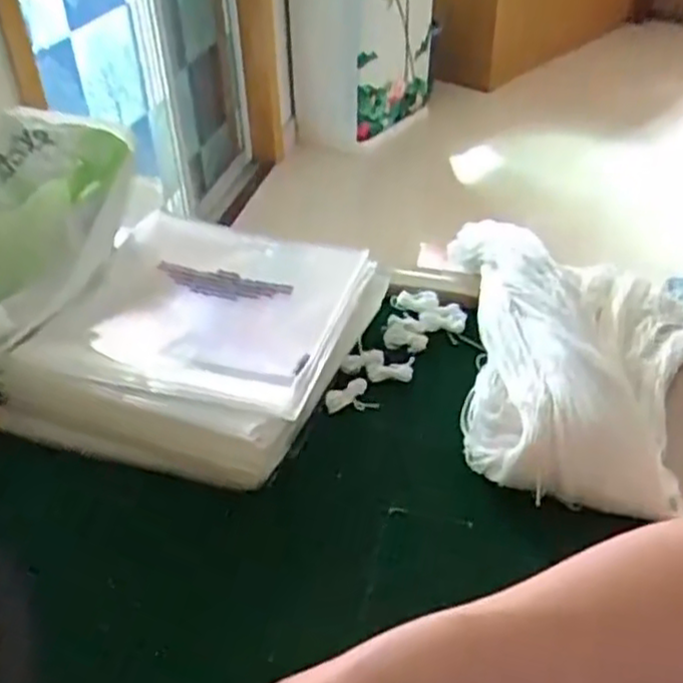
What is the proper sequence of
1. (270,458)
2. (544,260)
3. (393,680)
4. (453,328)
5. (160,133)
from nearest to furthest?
(393,680), (270,458), (544,260), (453,328), (160,133)

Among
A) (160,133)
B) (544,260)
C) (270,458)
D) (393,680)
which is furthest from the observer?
(160,133)

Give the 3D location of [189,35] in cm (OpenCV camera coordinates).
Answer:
(-51.1, -102.6, 244.8)

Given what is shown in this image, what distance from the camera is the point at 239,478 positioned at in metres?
0.458

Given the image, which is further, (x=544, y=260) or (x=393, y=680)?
(x=544, y=260)

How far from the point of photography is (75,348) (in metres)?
0.515

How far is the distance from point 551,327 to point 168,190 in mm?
2105

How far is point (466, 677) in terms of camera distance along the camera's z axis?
0.951 ft

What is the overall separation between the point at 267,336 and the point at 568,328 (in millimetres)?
208

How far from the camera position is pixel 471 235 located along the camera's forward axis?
0.661 metres

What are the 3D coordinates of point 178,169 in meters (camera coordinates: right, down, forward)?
(-0.548, -0.575, 2.449)

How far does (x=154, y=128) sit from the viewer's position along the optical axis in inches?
88.32

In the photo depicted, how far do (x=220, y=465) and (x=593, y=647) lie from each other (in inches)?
9.57

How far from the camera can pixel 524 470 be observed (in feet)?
1.430

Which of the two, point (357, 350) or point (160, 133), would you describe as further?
point (160, 133)

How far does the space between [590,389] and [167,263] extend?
1.184ft

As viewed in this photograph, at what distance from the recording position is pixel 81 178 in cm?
63.3

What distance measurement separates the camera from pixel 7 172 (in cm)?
58.0

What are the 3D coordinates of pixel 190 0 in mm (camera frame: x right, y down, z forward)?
(-498, -1120, 2398)

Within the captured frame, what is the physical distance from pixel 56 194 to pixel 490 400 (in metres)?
0.408

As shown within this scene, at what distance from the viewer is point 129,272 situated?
23.64 inches

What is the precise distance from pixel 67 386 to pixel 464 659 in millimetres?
329

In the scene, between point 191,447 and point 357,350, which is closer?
point 191,447
